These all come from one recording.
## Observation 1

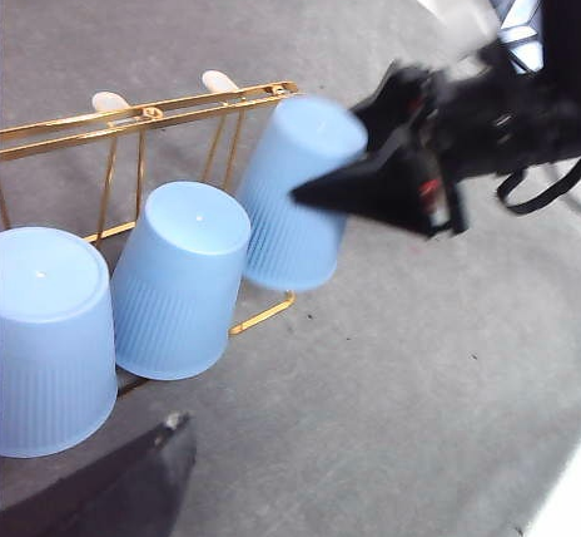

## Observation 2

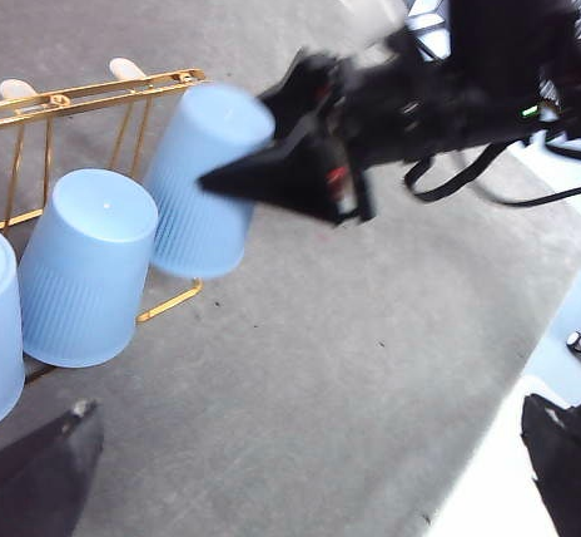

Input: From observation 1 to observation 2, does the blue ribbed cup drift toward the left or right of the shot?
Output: Left.
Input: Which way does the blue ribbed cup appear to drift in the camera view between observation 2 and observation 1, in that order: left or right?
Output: Right.
